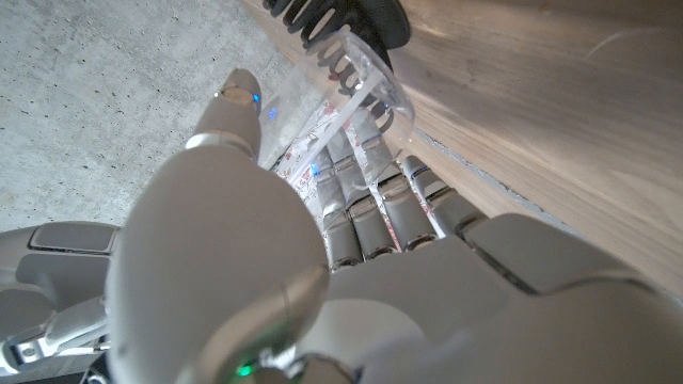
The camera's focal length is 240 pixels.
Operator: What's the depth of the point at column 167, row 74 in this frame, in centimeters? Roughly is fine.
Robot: It's 63 cm away.
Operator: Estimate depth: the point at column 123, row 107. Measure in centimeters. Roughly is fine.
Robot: Around 62 cm.
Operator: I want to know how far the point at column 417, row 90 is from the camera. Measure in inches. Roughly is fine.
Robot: Around 8 in.
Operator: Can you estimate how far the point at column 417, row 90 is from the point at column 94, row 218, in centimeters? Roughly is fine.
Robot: About 98 cm apart.
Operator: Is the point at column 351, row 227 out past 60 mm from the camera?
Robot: yes
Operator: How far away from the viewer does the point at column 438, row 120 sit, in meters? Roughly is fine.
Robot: It's roughly 0.22 m from the lens.
